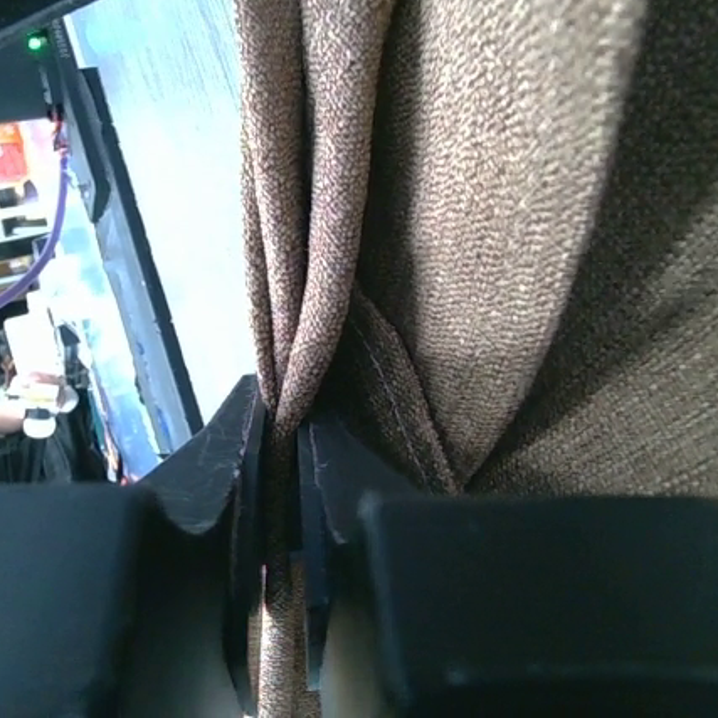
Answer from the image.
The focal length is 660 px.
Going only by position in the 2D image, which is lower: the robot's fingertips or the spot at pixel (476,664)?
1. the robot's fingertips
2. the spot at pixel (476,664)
2
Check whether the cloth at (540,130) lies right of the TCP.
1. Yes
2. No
1
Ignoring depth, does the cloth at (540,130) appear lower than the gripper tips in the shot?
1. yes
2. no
2
